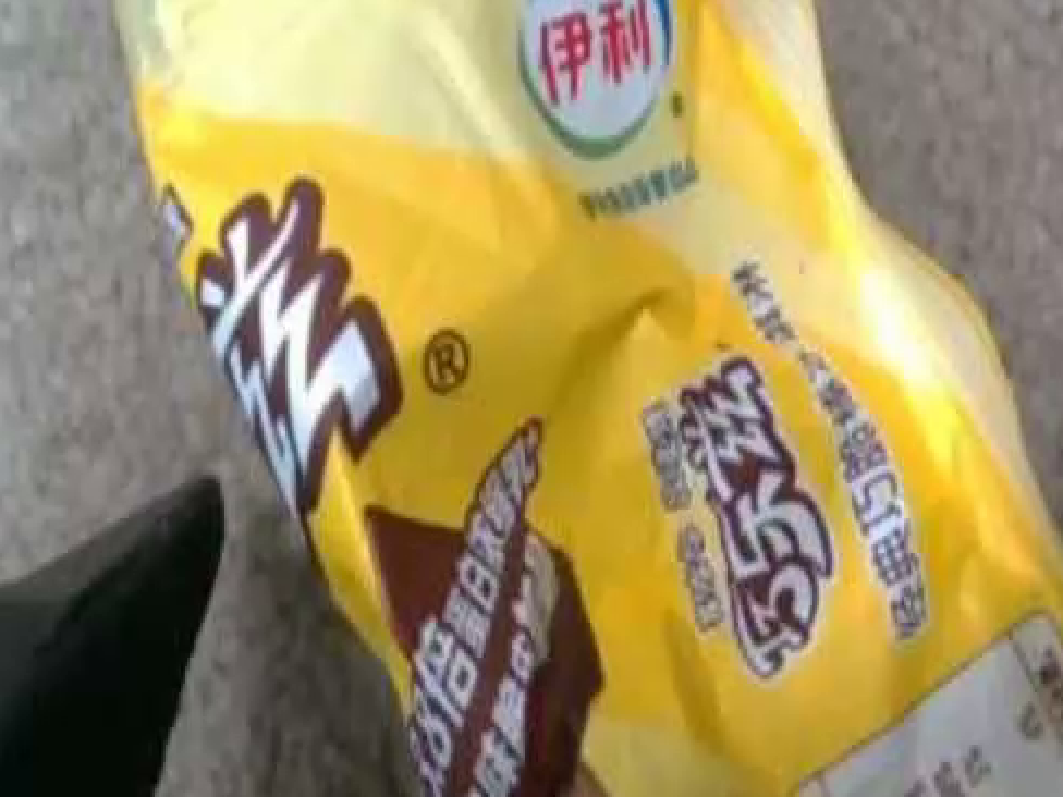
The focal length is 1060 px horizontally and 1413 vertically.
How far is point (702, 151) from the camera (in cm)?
11.1
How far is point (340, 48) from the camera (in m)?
0.095
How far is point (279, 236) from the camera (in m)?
0.091
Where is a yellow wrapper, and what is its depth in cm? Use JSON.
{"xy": [634, 434], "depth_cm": 10.2}
